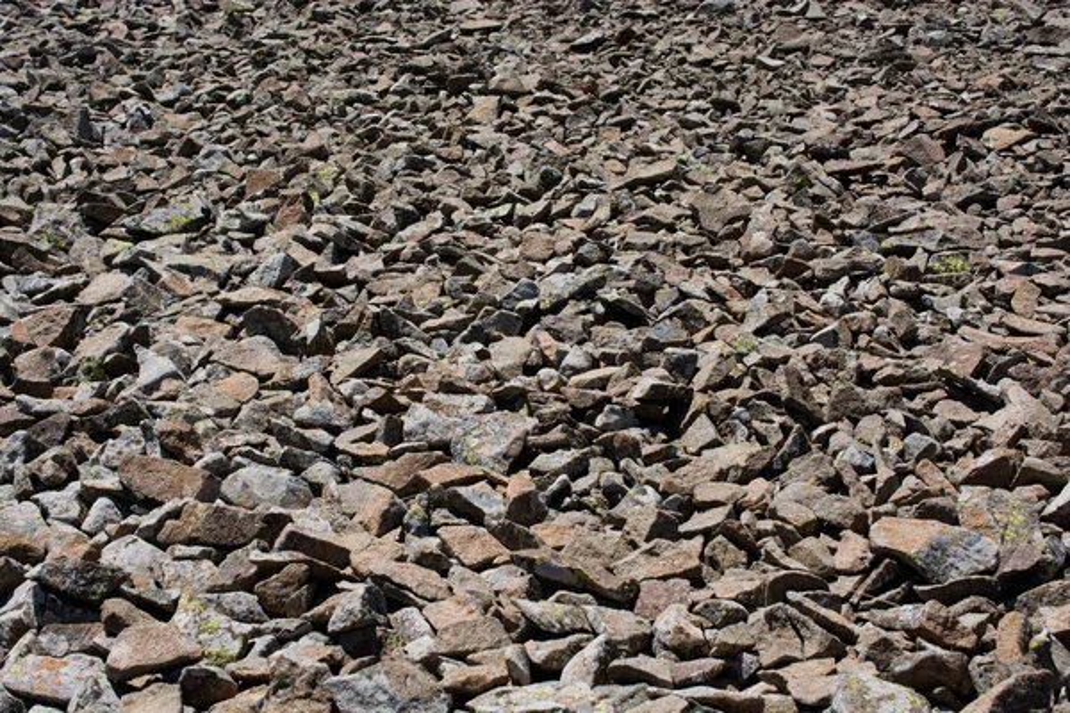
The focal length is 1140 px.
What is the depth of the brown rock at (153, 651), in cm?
468.4
